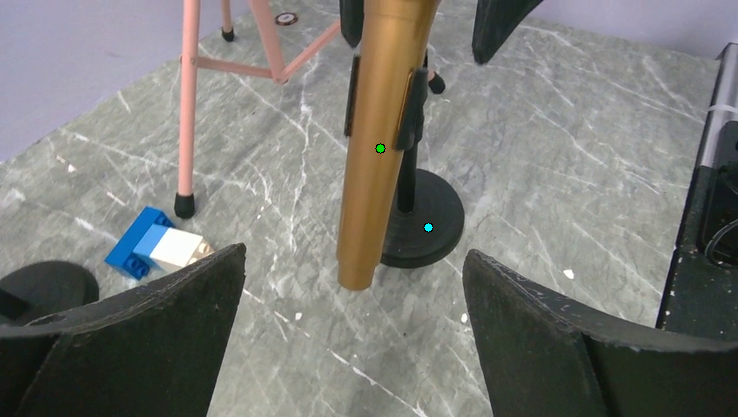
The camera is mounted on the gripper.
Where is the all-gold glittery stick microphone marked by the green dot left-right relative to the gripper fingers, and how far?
Right by 0.5 inches.
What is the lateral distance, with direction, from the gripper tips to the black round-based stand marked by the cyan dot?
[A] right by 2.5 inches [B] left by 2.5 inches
[A]
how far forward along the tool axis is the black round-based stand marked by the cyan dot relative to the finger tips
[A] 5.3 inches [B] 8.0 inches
[A]
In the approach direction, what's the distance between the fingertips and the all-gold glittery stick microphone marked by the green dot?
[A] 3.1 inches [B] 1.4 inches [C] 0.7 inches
[A]
